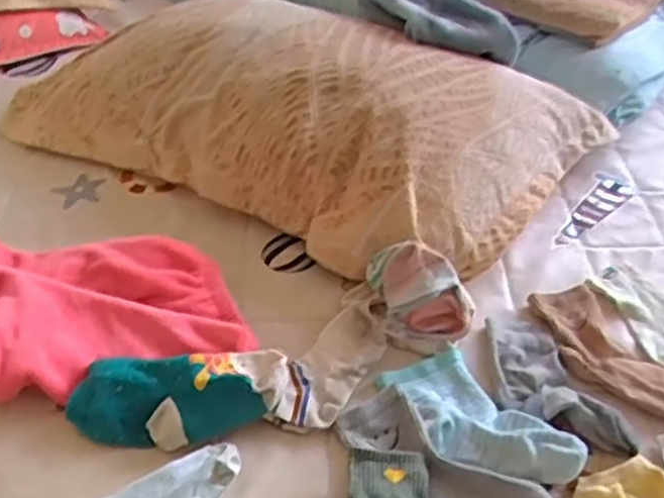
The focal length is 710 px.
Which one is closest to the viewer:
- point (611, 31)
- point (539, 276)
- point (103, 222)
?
point (539, 276)

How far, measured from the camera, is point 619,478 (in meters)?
0.63

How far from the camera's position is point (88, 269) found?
0.77 metres

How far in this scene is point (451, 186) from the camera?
2.545 ft

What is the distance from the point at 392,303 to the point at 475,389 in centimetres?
11.8

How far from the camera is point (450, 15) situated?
0.94 m

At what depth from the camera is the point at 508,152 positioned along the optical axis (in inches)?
33.11

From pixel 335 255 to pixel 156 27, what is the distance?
0.43m

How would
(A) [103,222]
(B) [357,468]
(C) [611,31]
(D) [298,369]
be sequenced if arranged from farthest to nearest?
(C) [611,31] > (A) [103,222] > (D) [298,369] > (B) [357,468]

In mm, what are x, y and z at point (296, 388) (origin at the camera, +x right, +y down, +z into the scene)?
(-35, 136, 695)

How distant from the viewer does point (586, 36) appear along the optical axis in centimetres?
103.2

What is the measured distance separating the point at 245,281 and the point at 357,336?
184mm

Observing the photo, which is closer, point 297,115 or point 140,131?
point 297,115

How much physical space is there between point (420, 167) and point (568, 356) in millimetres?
249

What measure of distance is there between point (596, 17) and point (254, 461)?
78.6cm

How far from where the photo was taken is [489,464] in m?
0.64

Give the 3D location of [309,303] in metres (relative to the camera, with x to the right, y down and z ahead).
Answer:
(-0.026, 0.062, 0.808)

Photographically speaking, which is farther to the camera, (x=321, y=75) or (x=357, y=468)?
(x=321, y=75)

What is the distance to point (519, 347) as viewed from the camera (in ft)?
2.41

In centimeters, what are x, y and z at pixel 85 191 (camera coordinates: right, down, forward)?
(-32.2, -7.5, 93.0)

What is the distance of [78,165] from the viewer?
3.160 ft

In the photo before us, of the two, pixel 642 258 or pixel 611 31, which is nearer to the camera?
pixel 642 258

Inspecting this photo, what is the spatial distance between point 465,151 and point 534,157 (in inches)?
4.68
